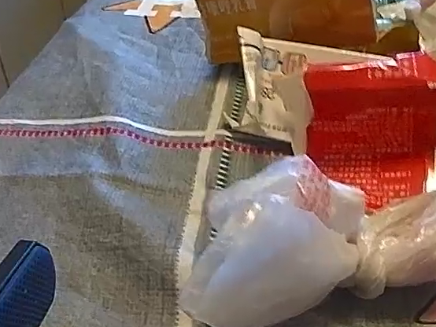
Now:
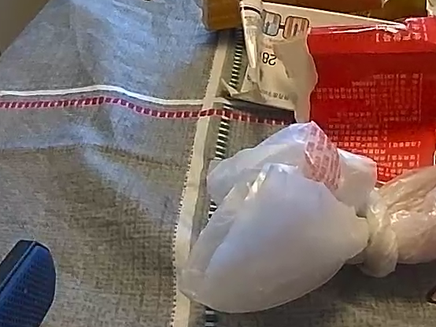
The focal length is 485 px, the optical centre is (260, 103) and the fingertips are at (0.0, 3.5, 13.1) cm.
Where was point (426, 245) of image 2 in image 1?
[413, 270]
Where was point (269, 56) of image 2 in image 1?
[268, 91]
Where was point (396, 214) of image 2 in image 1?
[384, 241]
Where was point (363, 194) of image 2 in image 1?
[353, 222]
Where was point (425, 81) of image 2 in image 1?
[415, 114]
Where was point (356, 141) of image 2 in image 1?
[350, 171]
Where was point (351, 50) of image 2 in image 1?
[345, 86]
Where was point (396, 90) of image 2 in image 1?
[387, 122]
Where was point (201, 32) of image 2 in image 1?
[204, 65]
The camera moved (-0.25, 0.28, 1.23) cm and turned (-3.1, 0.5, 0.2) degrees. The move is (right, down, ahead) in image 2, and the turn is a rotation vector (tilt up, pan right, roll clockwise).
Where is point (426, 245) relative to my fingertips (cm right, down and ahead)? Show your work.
Same point in image 1: (413, 270)
Lens distortion: noticeable, but triangulation still works here
Without the rotation = (413, 270) rotated by (3.1, -0.5, -0.2) degrees = (406, 240)
Disparity in x = 406 - 426 = -20 px
Pixels from centre = 406 - 260 = 146 px
Depth = (focal length * move right - pixels from centre * move ahead) / disparity = (485 * (-0.25) - 146 * 1.23) / (-20) = (-121.25 - 179.58) / (-20) = -300.83 / (-20) = 15.0 cm
Right of the camera: about 5.6 cm
Down from the camera: about 4.8 cm
From the fingertips = (right, down, depth) - fingertips = (5.6, 4.8, 15.0) - (0.0, 3.5, 13.1) = (5.6, 1.3, 1.9) cm
Between the fingers? no
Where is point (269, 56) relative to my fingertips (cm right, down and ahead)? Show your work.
Same point in image 1: (268, 91)
Lens distortion: small
Without the rotation = (268, 91) rotated by (3.1, -0.5, -0.2) degrees = (264, 65)
Disparity in y = 65 - 56 = 9 px, too small to triangulate
Depth: about 22.1 cm
Right of the camera = (x - centre x) * depth / focal length = (269 - 260) * 22.1 / 485 = 0.4 cm
Down from the camera = (y - centre y) * depth / focal length = (56 - 103) * 22.1 / 485 = -2.1 cm
From the fingertips = (right, down, depth) - fingertips = (0.4, -2.1, 22.1) - (0.0, 3.5, 13.1) = (0.4, -5.6, 9.0) cm
Between the fingers? no
